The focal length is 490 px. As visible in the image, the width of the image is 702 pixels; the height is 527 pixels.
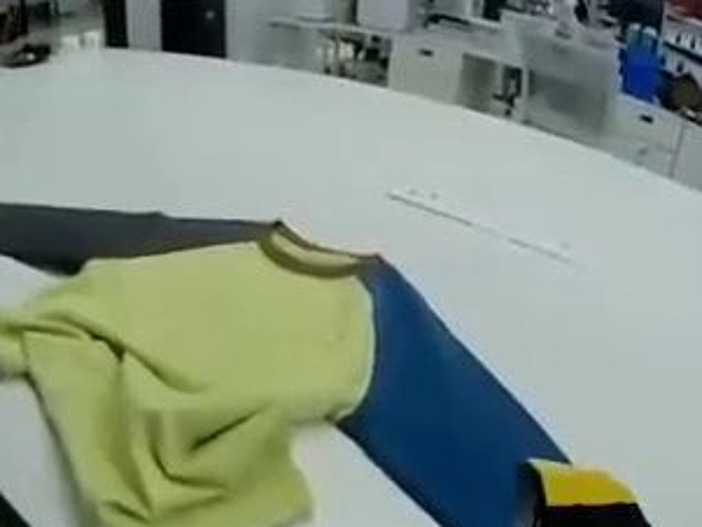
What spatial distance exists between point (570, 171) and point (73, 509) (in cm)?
92.8

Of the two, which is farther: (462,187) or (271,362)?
(462,187)

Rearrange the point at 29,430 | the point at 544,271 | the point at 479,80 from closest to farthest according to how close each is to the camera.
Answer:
1. the point at 29,430
2. the point at 544,271
3. the point at 479,80

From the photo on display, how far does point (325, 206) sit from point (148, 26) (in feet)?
10.14

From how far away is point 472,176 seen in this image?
77.2cm

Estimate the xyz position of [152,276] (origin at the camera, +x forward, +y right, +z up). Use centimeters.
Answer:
(44.6, -18.9, -1.3)

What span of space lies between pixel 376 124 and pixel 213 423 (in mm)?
762

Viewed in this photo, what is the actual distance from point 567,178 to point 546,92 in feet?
3.77

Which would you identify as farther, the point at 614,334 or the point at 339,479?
the point at 614,334

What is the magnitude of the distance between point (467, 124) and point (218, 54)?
87.25 inches

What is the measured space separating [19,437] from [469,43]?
8.715 ft

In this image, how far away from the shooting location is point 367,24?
8.057ft

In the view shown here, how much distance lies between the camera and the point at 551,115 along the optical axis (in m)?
1.81

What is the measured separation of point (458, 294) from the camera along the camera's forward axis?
0.50 m

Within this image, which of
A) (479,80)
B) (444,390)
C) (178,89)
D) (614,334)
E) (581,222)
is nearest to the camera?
(444,390)

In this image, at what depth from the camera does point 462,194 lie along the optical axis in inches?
27.82

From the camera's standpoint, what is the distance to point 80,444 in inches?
10.27

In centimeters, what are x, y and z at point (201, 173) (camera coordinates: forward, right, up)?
(66.6, -20.8, 12.8)

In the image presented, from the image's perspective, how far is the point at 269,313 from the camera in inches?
16.80

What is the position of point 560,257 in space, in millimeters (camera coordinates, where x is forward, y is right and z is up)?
(594, 272, 7)

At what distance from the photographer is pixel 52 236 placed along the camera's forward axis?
48.4 cm

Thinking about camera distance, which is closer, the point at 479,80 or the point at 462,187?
the point at 462,187

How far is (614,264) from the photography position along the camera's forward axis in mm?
597
